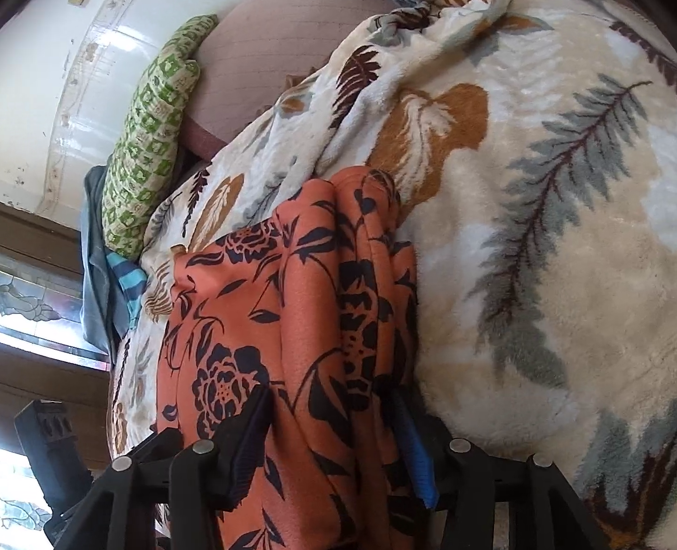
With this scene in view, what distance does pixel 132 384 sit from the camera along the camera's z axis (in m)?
0.446

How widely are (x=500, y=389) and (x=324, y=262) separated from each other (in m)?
0.086

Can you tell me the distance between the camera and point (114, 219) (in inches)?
21.01

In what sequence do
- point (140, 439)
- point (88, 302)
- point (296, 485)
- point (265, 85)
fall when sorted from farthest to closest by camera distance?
1. point (88, 302)
2. point (265, 85)
3. point (140, 439)
4. point (296, 485)

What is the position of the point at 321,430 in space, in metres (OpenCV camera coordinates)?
(-0.006, 0.053, 0.089)

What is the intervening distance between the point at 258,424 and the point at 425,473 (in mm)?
59

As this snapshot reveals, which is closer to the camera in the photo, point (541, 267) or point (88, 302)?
point (541, 267)

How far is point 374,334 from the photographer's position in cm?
11.0

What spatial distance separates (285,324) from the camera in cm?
11.9

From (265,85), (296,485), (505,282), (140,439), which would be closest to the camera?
(296,485)

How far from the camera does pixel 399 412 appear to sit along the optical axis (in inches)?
3.61

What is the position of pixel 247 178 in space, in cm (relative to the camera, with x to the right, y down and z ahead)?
(-11.9, -13.1, 36.0)

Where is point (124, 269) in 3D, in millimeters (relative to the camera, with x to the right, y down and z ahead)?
(-522, -32, 571)

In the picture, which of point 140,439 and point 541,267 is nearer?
point 541,267

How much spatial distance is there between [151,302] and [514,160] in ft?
1.824

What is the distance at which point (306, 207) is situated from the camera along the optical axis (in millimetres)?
149

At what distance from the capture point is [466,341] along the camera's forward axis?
0.096 metres

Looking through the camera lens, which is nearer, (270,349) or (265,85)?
(270,349)

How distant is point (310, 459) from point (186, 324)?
16.1 centimetres

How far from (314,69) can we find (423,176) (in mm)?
359

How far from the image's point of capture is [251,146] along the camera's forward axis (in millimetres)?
404

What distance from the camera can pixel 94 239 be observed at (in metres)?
0.554

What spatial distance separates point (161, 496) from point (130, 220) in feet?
2.244
